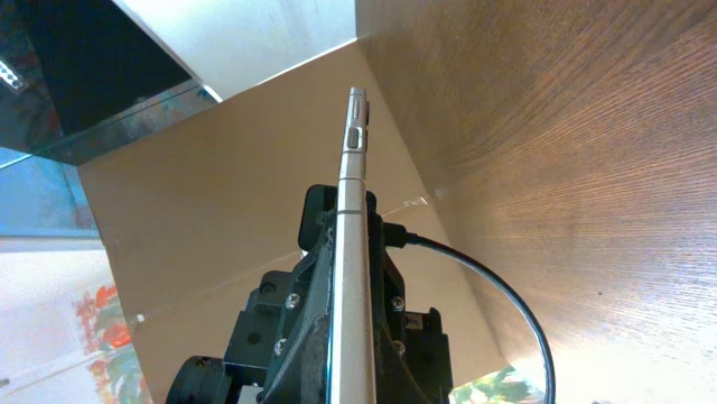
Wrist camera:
### How far would I have to move to get from the spot at 384,19 to the spot at 92,326 in a straight line in mm? Tell me briefly.
Estimated: 1842mm.

### What's the camera's distance to the spot at 384,19 in mm? Tell me briefly.
About 612mm.

### Find out if the spot at 259,99 is farther than 2000mm from the camera
(yes/no)
No

### What's the spatial distance between the spot at 537,258 and the spot at 259,99 in mm? Tell me briefly.
approx 712mm

### Depth to the spot at 439,155, please. (in mm) Tell me briefly.
Estimated at 630mm.

### Looking at this photo, what's the depth of the spot at 92,326 in mm? Tell me briefly.
The spot at 92,326 sits about 1643mm away.

### Tell me the distance from the viewpoint to the spot at 416,44. (in mm) Tell me briefly.
Approximately 522mm.

### The spot at 649,42 — depth in mm? Tell me briefly.
192mm, roughly.

